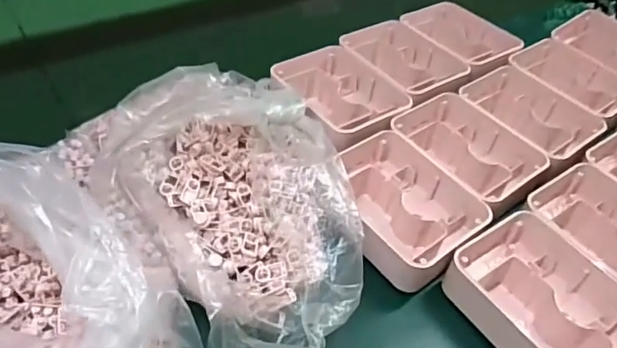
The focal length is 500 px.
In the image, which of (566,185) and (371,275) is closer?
(371,275)

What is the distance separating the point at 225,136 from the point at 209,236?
97mm

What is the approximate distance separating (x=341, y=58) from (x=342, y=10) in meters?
0.193

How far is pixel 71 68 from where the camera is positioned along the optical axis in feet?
1.920

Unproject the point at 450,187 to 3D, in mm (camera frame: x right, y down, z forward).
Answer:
(124, 12, 442)

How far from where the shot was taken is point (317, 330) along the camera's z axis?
0.313 m

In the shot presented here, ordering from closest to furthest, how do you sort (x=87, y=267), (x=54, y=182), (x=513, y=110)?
1. (x=87, y=267)
2. (x=54, y=182)
3. (x=513, y=110)

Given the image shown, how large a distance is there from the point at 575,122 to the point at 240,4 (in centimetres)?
43.4

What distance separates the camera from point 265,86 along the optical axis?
1.649 ft

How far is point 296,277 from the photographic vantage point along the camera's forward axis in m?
0.372

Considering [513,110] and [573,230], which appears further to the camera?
[513,110]

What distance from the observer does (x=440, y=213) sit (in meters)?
0.455

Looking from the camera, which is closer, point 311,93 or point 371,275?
point 371,275

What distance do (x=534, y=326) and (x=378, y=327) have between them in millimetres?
120

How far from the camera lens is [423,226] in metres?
0.417

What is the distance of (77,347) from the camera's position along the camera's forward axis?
27.2 cm

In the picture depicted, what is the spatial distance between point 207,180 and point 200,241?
0.060 meters

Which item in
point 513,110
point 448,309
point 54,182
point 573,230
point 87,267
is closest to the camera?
point 87,267

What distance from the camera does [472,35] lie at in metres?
0.627

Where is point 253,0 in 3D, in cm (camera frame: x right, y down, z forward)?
(-7.4, -23.5, 68.6)

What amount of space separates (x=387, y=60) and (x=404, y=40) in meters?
0.047

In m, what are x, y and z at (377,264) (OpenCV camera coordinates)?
(0.055, 0.073, 0.407)

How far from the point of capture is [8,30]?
693 millimetres
